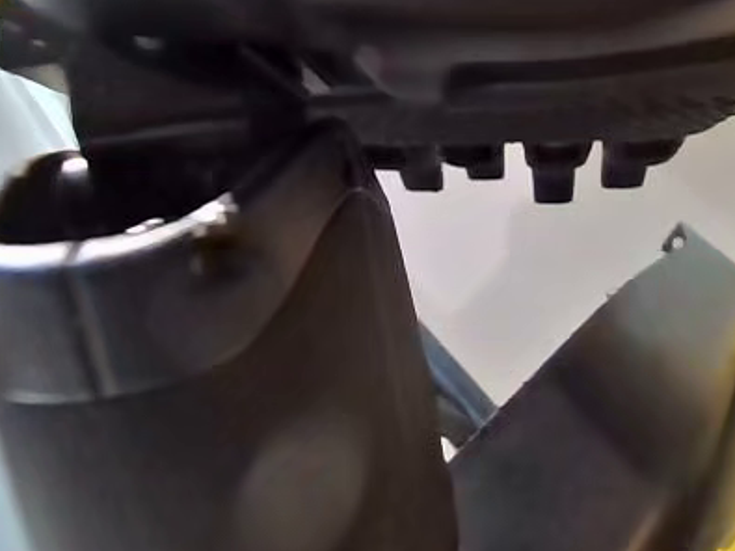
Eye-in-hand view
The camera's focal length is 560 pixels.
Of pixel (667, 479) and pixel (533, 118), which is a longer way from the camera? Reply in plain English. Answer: Comparing pixel (667, 479) with pixel (533, 118), the object at greater depth is pixel (667, 479).
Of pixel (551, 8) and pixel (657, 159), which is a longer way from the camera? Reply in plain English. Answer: Comparing pixel (551, 8) with pixel (657, 159), the object at greater depth is pixel (657, 159).
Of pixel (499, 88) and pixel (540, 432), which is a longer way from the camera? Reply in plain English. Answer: Comparing pixel (499, 88) with pixel (540, 432), the object at greater depth is pixel (540, 432).
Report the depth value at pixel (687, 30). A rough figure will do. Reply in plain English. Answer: Pixel (687, 30) is at a depth of 5cm.
